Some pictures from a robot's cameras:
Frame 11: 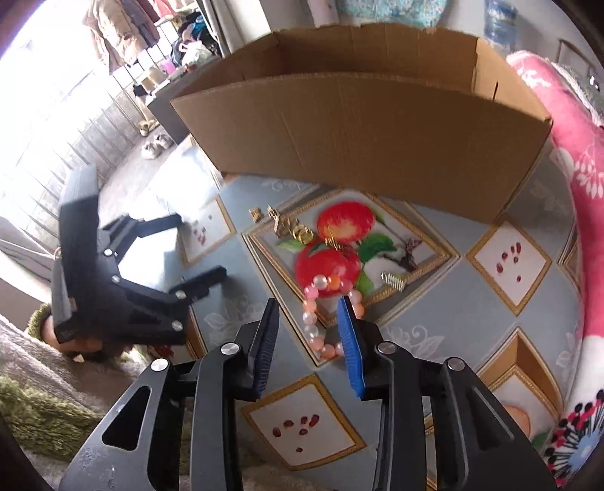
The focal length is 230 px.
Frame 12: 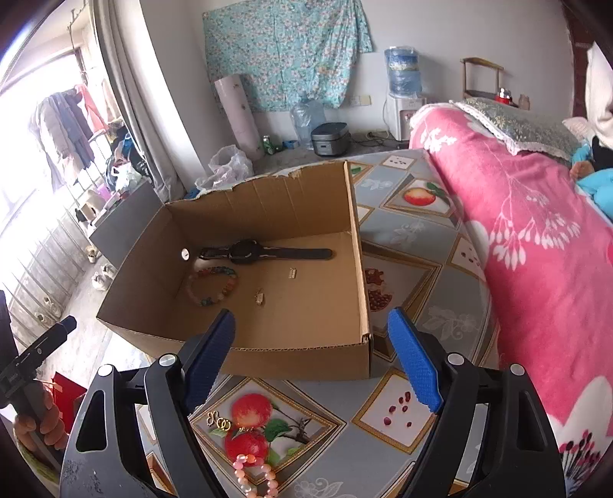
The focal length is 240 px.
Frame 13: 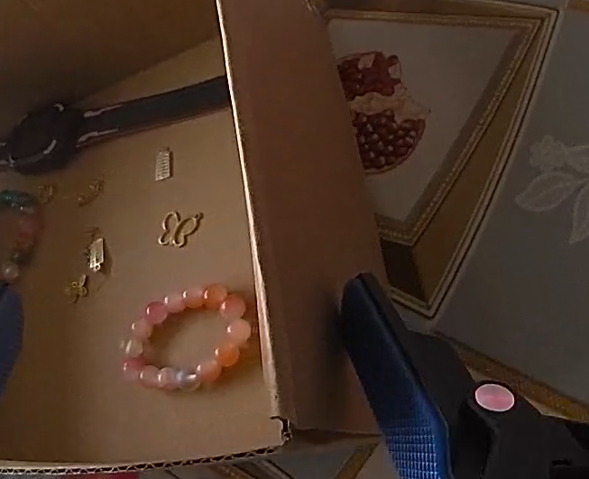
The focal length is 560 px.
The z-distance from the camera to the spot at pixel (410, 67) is 22.4 centimetres.
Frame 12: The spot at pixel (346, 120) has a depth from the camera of 175.0 centimetres.
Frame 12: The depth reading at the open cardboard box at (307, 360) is 14.3 centimetres.
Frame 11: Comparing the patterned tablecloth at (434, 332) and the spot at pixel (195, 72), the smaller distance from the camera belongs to the patterned tablecloth at (434, 332).
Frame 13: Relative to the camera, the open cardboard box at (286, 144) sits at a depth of 12.9 centimetres.
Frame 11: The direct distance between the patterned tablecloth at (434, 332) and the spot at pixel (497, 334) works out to 5.6 centimetres.
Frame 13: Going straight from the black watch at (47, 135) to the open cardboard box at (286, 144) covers 21.3 centimetres.
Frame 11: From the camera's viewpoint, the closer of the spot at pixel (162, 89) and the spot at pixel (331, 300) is the spot at pixel (331, 300).
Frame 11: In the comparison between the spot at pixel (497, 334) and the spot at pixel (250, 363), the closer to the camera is the spot at pixel (250, 363).
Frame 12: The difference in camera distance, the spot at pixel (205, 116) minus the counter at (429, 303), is 129.5 centimetres.
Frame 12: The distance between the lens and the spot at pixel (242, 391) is 21.6 centimetres.
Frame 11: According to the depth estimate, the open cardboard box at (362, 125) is 14.2 centimetres from the camera.
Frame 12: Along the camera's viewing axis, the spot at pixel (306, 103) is 156.6 centimetres out.
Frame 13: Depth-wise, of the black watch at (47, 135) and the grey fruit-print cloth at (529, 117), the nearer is the grey fruit-print cloth.
